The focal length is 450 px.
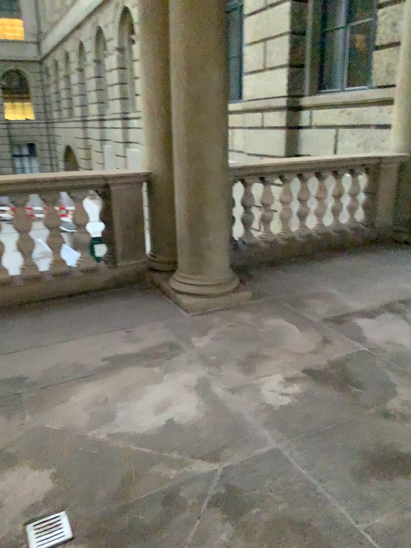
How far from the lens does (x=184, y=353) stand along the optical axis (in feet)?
9.32

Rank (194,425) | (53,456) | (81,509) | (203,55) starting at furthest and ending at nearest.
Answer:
(203,55), (194,425), (53,456), (81,509)

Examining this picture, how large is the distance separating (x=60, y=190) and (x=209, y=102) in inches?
54.7

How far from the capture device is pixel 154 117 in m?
3.71

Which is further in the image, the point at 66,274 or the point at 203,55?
the point at 66,274

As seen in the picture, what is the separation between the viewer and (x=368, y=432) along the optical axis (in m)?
2.07

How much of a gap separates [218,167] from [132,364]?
1532 millimetres

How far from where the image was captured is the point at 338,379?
252 centimetres

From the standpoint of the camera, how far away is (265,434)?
208 cm

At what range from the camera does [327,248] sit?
4.92 metres

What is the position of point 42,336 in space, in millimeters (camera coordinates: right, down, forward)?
(-1104, 465, 3100)

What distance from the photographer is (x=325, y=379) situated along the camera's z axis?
8.27ft

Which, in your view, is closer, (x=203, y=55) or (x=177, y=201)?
(x=203, y=55)

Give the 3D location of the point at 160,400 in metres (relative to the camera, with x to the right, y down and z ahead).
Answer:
(-0.23, 0.69, 2.36)

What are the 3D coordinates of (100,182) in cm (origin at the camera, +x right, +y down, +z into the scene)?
(-85, -70, 372)

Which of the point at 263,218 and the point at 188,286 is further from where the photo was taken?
the point at 263,218

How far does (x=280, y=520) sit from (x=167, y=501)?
43cm

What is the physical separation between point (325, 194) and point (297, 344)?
8.05ft

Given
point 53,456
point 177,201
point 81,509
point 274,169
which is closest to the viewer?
point 81,509

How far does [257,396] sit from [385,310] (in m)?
1.52

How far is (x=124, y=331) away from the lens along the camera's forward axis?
3137 millimetres

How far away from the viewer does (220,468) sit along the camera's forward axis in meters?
1.88

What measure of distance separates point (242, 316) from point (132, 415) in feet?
4.30
